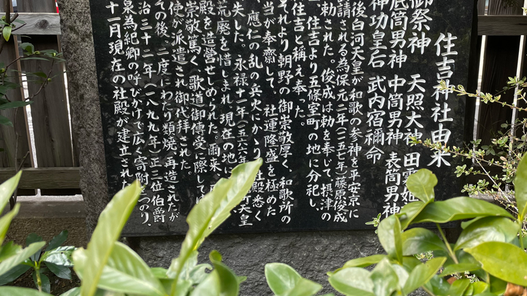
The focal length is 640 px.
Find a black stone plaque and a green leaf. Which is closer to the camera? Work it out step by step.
Black stone plaque: pixel (278, 91), depth ~ 129.7 cm
Green leaf: pixel (103, 242), depth ~ 62.6 cm
Comparison: 62.6 < 129.7
Closer to the camera: green leaf
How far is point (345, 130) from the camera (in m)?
1.322
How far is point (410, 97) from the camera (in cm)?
131.4
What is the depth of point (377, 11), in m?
1.270
